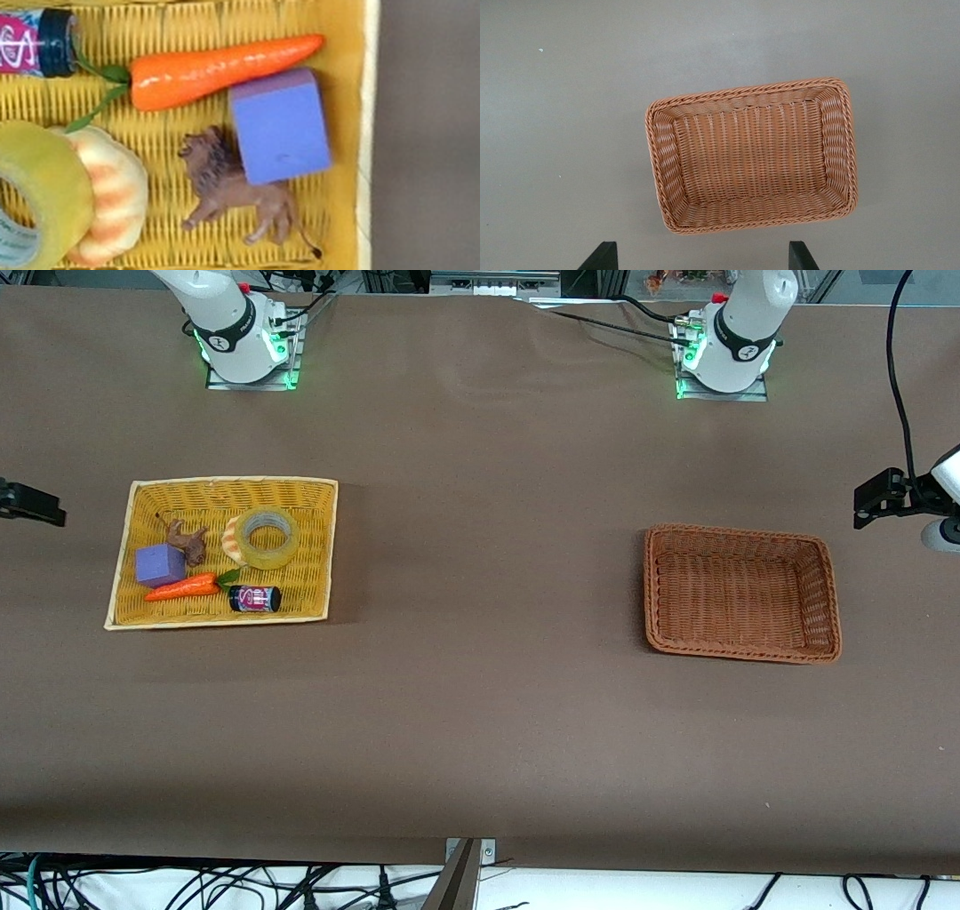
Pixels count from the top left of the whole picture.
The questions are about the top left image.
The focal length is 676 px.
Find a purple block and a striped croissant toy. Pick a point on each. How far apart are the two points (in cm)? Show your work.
Purple block: pixel (280, 124), depth: about 45.4 cm
Striped croissant toy: pixel (112, 192), depth: about 49.5 cm
Offset in the image plane: about 13.3 cm
Depth offset = 49.5 - 45.4 = 4.1 cm
Distance = sqrt(offset in the image plane^2 + depth offset^2) = sqrt(13.3^2 + 4.1^2) = 13.9 cm
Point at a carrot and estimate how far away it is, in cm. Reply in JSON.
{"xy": [218, 72], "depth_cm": 47.4}
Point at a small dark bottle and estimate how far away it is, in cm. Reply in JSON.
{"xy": [13, 42], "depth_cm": 45.1}
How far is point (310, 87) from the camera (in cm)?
44.8
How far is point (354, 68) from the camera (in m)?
0.451
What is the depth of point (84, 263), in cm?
52.4
